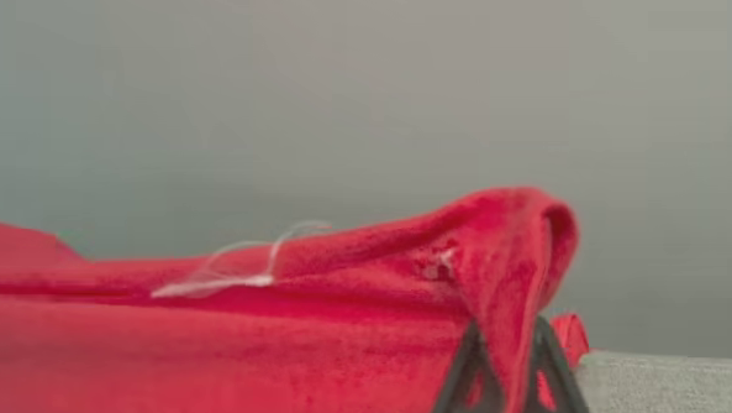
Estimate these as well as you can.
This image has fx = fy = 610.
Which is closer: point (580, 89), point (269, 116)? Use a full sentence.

Between point (580, 89) and point (269, 116), the one that comes first in depth is point (580, 89).

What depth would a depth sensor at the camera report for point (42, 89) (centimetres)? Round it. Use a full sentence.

The z-distance from the camera to point (42, 89) is 44 cm.

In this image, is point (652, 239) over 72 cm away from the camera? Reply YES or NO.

NO.

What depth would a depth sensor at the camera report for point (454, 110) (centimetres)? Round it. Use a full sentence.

The image puts point (454, 110) at a depth of 36 cm.

